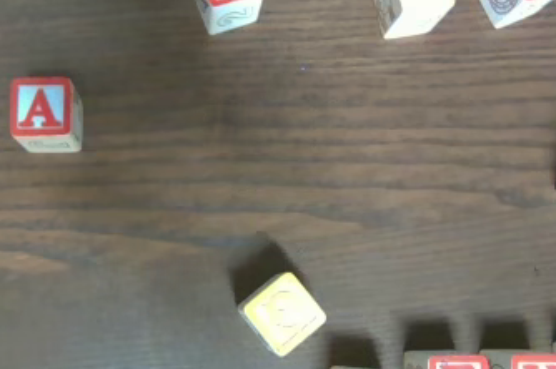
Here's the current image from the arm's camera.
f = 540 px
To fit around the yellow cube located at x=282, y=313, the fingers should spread 1.2 inches.
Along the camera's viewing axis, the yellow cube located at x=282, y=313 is 10.2 inches out.
